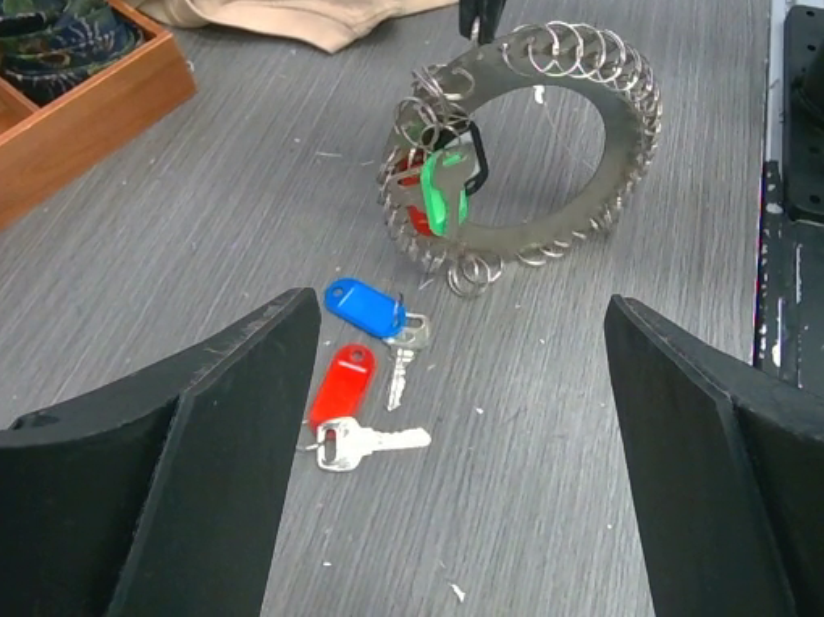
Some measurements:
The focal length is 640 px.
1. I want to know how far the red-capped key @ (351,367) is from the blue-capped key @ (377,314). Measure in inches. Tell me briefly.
Approximately 1.2 inches.
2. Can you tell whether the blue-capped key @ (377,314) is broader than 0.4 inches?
yes
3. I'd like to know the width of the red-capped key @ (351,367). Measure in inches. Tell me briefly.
roughly 0.8 inches
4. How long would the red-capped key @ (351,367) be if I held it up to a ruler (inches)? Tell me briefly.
1.5 inches end to end.
